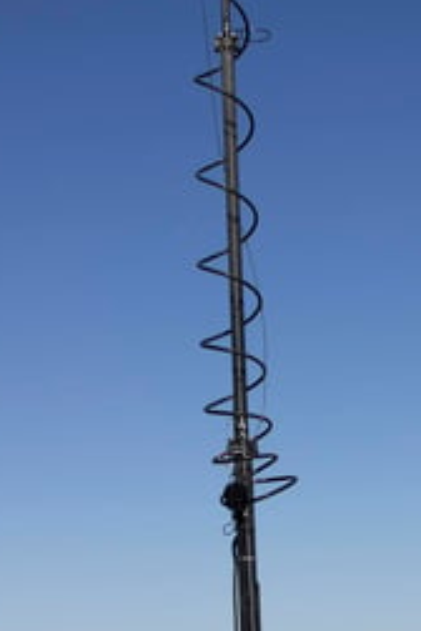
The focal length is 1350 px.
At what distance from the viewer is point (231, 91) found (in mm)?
9479

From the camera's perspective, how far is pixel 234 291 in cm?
910

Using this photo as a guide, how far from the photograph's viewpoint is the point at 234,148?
940 centimetres

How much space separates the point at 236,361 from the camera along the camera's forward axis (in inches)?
355

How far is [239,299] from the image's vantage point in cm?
908
